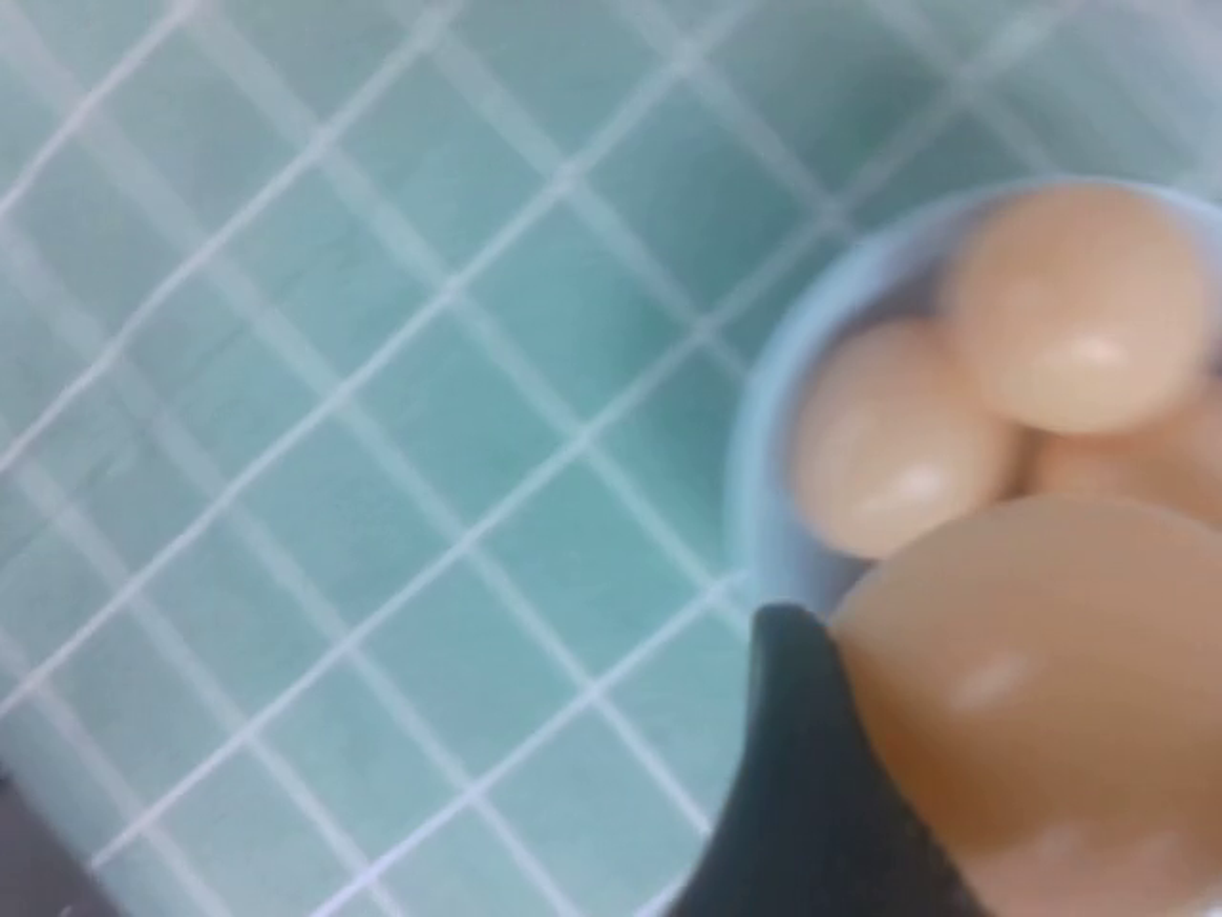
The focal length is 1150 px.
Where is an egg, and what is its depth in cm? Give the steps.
Location: (1075, 297)
Edge pixels: (1037, 191), (1126, 429)
Size in the image = sqrt((1126 - 1037)**2 + (429 - 191)**2) = 254 px
Actual size ~ 4.4 cm
Depth = focal length * actual size / size in the image = 1150 * 4.4 / 254 = 19.9 cm
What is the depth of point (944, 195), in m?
0.258
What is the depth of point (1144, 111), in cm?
25.0
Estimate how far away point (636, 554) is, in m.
0.278
